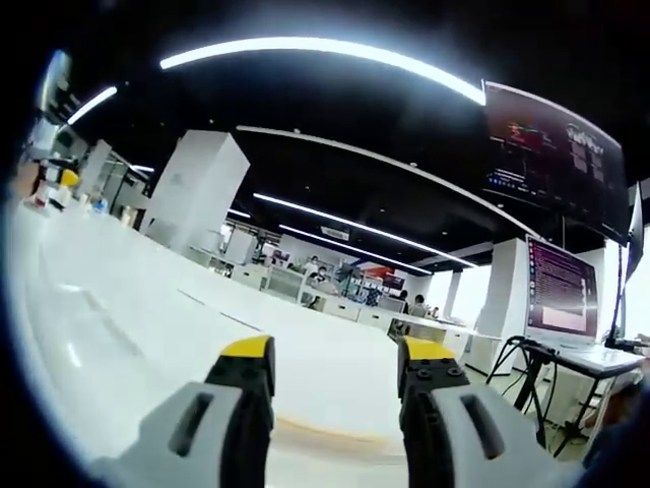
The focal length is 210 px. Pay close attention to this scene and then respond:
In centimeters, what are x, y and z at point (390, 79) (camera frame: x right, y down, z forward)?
(51.1, -160.4, 154.6)

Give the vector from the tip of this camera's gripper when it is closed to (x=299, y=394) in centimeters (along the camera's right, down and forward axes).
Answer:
(-6.4, 14.9, 11.4)

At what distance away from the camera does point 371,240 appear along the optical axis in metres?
5.281

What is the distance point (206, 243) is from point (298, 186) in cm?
232.7

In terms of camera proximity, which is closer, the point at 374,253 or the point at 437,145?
the point at 437,145

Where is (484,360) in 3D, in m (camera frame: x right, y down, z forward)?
(2.592, 1.991, 2.695)

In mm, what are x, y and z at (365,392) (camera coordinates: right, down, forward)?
(47, 248, 300)

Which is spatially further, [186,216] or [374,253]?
[374,253]

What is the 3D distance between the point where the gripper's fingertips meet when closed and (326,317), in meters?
0.890

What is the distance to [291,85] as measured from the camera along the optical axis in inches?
74.61

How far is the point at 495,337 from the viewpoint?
104.12 inches

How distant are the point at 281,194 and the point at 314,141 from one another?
2.277 meters

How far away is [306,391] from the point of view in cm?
25.6

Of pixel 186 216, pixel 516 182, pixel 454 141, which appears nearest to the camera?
pixel 516 182

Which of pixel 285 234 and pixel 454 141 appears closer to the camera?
pixel 454 141

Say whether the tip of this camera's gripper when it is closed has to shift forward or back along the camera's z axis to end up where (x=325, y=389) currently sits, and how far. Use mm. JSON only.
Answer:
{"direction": "forward", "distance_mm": 153}

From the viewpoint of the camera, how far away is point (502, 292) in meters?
3.032

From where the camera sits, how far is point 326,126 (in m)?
2.466

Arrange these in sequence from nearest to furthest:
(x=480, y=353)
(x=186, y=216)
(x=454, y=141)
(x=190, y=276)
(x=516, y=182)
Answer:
(x=516, y=182), (x=190, y=276), (x=454, y=141), (x=186, y=216), (x=480, y=353)

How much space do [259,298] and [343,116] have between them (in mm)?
2275

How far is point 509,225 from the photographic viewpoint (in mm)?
2922

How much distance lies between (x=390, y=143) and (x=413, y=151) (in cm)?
31.7

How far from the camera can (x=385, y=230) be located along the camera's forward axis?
16.227 ft

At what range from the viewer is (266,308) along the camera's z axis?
73.8 centimetres

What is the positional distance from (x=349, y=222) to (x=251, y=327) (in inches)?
182.42

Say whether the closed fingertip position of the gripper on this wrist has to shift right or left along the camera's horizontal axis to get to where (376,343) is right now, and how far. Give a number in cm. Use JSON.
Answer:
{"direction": "right", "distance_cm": 13.3}

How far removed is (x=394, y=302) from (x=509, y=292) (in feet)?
7.319
